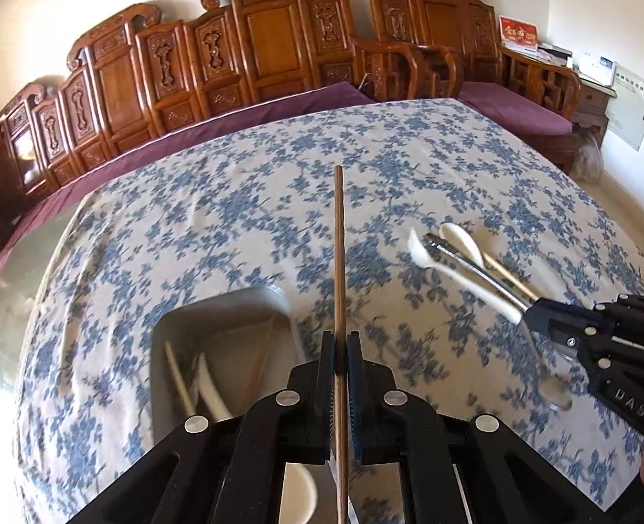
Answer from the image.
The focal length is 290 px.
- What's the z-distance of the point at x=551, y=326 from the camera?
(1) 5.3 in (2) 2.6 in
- (1)
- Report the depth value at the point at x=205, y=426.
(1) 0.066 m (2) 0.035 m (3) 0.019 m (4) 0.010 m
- (1)
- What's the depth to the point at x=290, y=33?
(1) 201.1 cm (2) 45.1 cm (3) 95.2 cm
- (3)
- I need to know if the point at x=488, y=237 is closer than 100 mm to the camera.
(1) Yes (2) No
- (2)
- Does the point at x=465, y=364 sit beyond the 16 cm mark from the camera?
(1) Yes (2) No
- (1)
